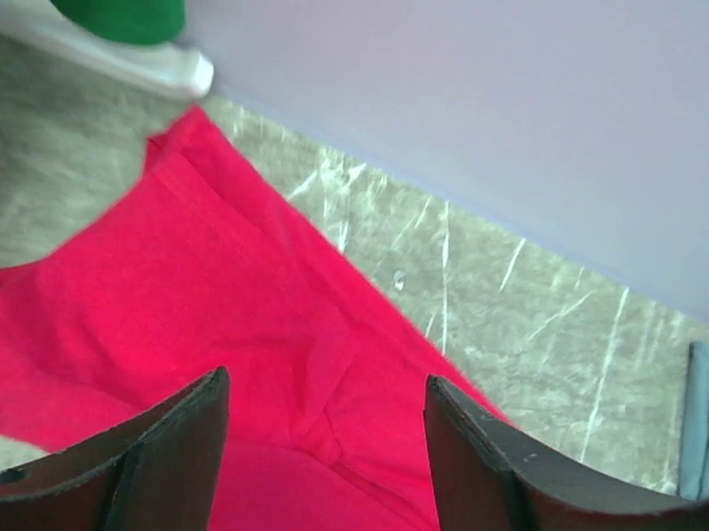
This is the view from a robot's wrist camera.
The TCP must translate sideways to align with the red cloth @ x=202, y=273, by 9.5 centimetres left.
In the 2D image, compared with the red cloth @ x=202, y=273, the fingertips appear lower.
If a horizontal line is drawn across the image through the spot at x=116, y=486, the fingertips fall above it.
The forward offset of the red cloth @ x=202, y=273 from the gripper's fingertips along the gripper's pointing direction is 17.1 centimetres.
